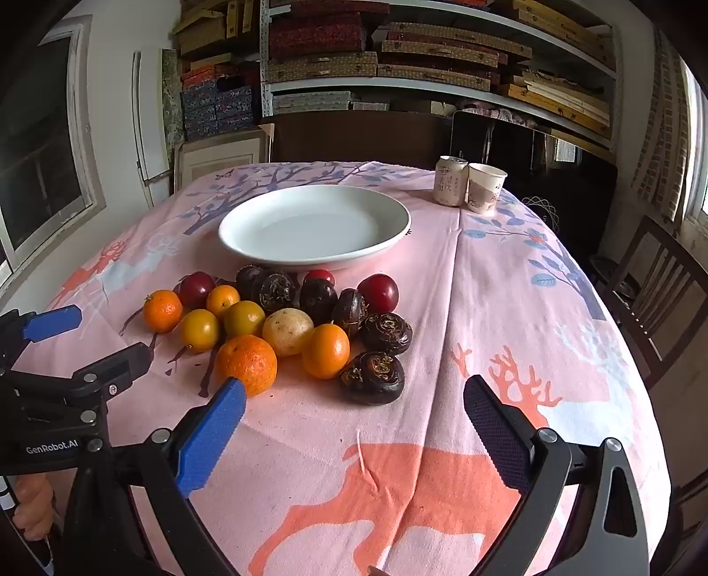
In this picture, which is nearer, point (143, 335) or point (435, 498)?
point (435, 498)

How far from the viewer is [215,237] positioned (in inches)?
14.64

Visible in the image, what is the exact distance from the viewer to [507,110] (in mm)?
951

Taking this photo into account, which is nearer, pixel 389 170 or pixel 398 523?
pixel 398 523

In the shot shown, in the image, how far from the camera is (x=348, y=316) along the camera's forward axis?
20.9cm

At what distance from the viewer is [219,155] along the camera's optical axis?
116.5 cm

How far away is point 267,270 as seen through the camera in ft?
0.81

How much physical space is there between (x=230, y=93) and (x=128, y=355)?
1631 mm

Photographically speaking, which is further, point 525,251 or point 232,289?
point 525,251

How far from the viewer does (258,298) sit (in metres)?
0.23

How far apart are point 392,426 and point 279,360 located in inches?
3.99

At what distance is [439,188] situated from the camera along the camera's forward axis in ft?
1.51

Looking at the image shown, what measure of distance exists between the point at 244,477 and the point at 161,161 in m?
1.73

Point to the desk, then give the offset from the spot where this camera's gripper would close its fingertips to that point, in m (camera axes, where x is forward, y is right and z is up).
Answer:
(509,310), offset (0.123, 0.159, 0.028)

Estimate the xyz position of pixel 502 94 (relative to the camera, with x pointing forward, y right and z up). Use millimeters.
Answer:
(843, 679, 958)

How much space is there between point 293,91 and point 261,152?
0.37 m

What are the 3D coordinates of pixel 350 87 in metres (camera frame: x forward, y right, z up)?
(1.054, -0.026, 1.075)

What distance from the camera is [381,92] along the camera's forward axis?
1073 mm
